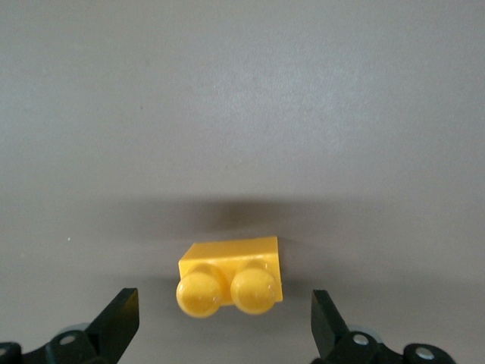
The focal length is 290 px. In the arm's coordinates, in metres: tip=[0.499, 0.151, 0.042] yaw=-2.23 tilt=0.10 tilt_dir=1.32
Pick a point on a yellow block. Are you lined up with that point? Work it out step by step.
Yellow block: at (233, 272)
Spot straight below the gripper: (227, 294)
Gap right in the image: about 0.002 m
Gap up in the image: about 0.009 m
Image right, in the arm's axes = (cos(yaw), sin(yaw)) = (cos(-2.23), sin(-2.23)) = (-0.612, -0.790)
Image up, in the arm's axes = (-sin(yaw), cos(yaw)) = (0.790, -0.612)
Move = gap right * image right + gap up * image up = 0.002 * (-0.612, -0.790) + 0.009 * (0.790, -0.612) = (0.006, -0.007) m
Goal = tip + move = (0.499, 0.151) + (0.006, -0.007) = (0.505, 0.144) m
Distance to move = sqrt(0.006^2 + (-0.007)^2) = 0.009 m
Lined up (within 0.02 m)? 0.009 < 0.02, so yes
